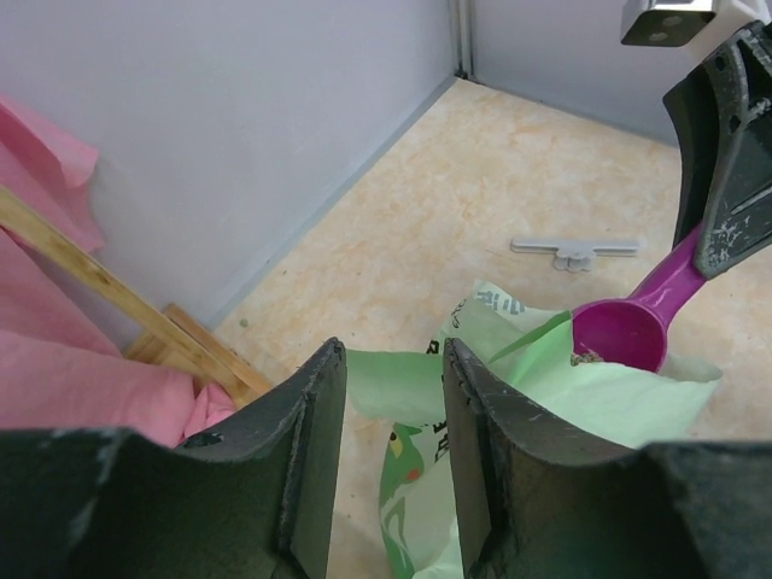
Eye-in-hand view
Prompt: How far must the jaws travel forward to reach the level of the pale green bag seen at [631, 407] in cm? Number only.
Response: 3.7

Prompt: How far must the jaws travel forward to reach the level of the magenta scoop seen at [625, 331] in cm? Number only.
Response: 7.8

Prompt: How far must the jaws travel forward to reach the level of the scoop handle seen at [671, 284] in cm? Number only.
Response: 8.9

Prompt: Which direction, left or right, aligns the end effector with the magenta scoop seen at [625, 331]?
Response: right

